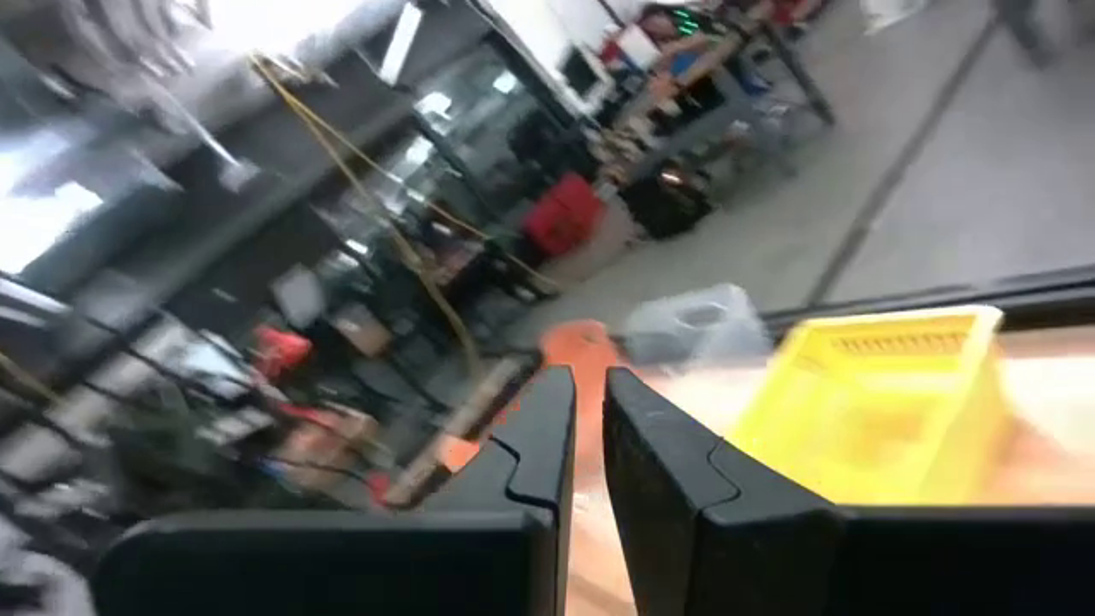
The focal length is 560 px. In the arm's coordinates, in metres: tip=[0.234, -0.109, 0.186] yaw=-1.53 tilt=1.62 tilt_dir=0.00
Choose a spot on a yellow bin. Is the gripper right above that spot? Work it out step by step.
Yellow bin: pixel (876, 418)
Going straight down, the gripper lands: below the picture
Error right in the picture ≈ 0.073 m
Error up in the picture ≈ 0.182 m
Picture right, in the arm's axes = (cos(yaw), sin(yaw)) = (cos(-1.53), sin(-1.53)) = (0.041, -0.999)
Picture up, in the arm's axes = (-sin(yaw), cos(yaw)) = (0.999, 0.041)
Move = error right · picture right + error up · picture up = 0.073 · (0.041, -0.999) + 0.182 · (0.999, 0.041) = (0.185, -0.065) m
Target = tip + move = (0.234, -0.109) + (0.185, -0.065) = (0.419, -0.174) m
Distance to move = √(0.185² + (-0.065)²) = 0.196 m
Lined up (within 0.02 m)? 0.196 ≥ 0.02, so no
